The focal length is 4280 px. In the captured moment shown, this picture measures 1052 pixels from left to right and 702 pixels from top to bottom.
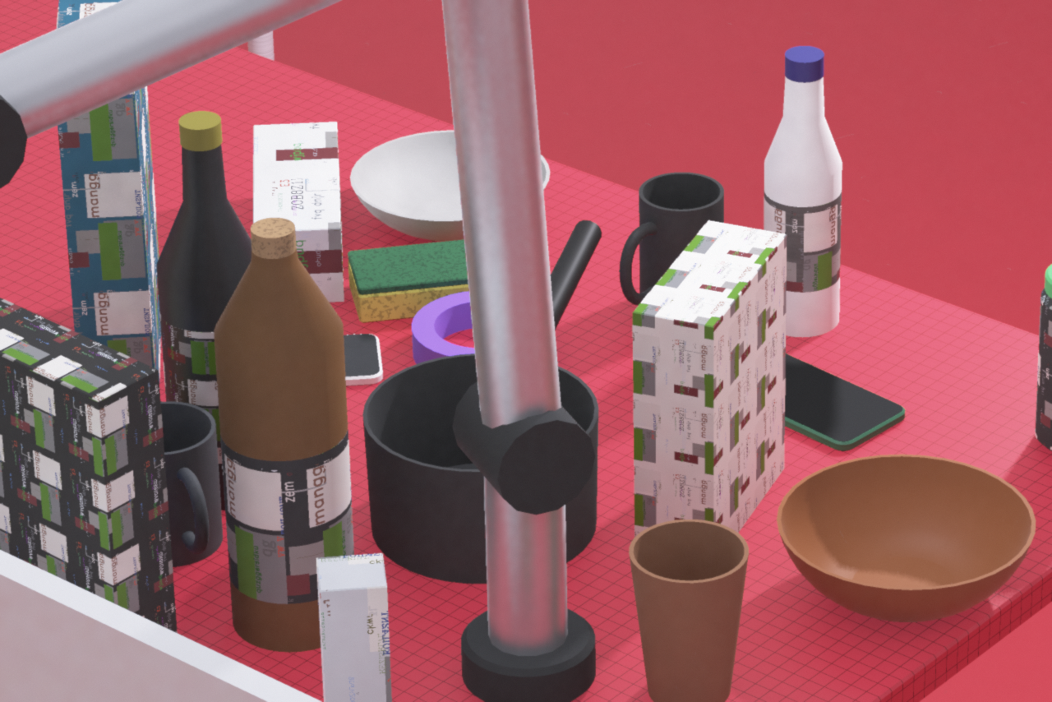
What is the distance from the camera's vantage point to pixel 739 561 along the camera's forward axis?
2.890 meters

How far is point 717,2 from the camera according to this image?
5.708 m

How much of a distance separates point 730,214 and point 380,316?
5.998ft

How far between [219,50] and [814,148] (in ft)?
2.586

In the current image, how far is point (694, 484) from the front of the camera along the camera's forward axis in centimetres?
303.6

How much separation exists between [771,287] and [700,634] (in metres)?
0.320

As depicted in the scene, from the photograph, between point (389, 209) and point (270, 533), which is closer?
point (270, 533)

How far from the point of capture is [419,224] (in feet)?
11.352

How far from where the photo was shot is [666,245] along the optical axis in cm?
334.5

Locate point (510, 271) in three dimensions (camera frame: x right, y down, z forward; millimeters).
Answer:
(-10, -51, 2758)

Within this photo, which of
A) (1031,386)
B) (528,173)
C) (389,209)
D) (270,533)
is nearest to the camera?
(528,173)

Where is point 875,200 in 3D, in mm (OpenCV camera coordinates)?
(425, -182, 5198)

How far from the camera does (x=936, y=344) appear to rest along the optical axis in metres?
3.343

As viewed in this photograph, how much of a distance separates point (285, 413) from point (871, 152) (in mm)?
2512

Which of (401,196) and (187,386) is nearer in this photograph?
(187,386)

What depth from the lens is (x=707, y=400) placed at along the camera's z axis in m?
2.999

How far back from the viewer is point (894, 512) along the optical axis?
121.42 inches
